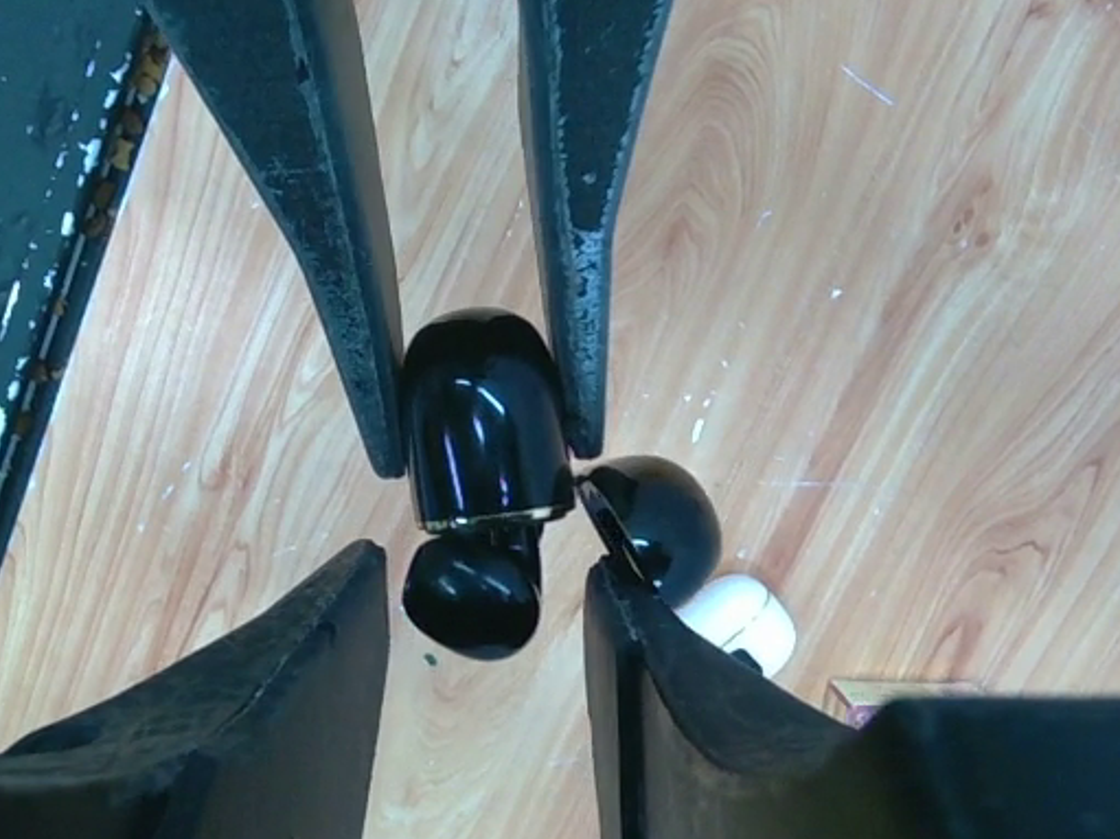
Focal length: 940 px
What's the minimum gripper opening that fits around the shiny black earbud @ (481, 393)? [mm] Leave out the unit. 21
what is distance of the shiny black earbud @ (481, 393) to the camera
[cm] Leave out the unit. 12.1
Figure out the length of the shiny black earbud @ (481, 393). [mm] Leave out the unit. 45
